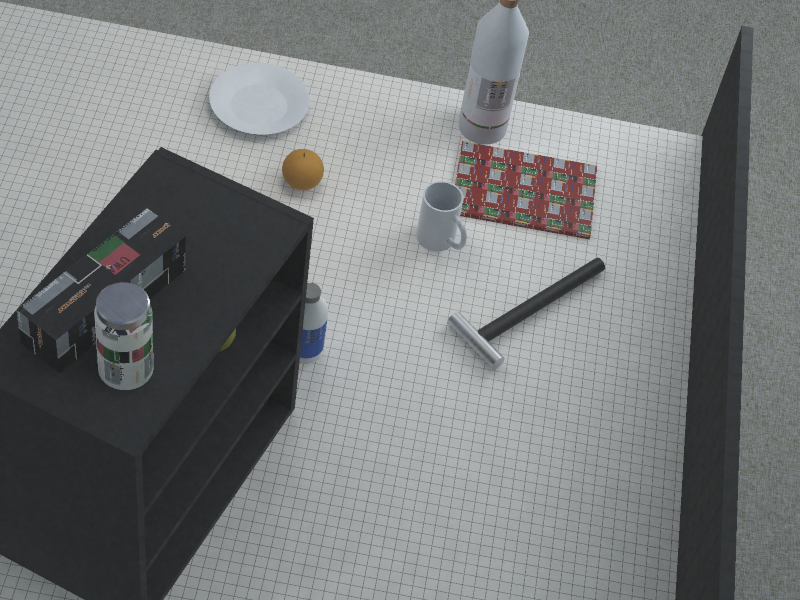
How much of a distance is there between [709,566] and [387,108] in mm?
1105

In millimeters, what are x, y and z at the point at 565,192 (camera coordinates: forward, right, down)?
(2798, 287, -186)

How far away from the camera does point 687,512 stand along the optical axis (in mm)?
2380

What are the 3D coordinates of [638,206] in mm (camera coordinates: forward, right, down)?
(2810, 415, -163)

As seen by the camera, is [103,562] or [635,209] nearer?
[103,562]

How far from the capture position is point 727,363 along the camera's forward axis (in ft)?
7.53

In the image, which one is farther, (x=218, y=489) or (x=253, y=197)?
(x=218, y=489)

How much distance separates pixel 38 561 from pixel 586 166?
119.1 cm

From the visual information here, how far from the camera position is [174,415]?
82.05 inches

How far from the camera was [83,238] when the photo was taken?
2.06 m

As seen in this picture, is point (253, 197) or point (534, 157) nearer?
point (253, 197)

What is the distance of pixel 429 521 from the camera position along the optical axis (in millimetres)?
2380

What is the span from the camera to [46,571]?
2237 millimetres

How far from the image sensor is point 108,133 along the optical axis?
2.78 meters

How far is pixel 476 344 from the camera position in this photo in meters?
2.56

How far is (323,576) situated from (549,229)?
0.77 metres

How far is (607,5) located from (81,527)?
2.49m

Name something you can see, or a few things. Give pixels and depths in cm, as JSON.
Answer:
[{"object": "book", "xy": [526, 190], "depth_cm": 279.1}, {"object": "jar", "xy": [124, 336], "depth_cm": 183.5}]
